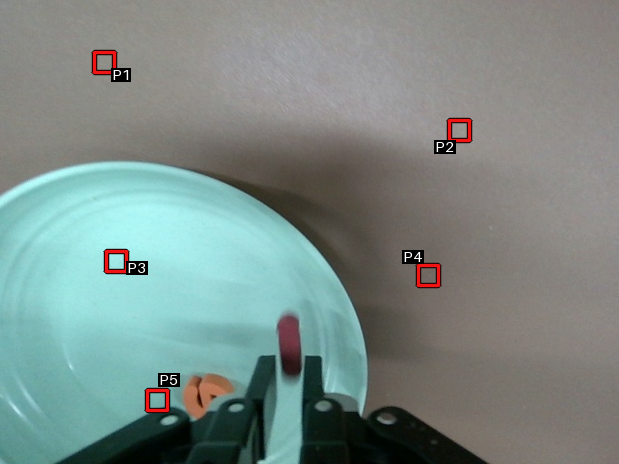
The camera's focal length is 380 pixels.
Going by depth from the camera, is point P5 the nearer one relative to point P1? No.
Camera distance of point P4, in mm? In this image, the depth of point P4 is roughly 183mm.
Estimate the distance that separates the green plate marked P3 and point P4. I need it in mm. The vector from the green plate marked P3 to point P4 has a length of 150mm.
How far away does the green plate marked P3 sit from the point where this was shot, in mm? The green plate marked P3 lies at roughly 177mm from the camera.
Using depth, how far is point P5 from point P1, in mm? The straight-line distance between point P5 and point P1 is 168mm.
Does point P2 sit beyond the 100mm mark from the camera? Yes.
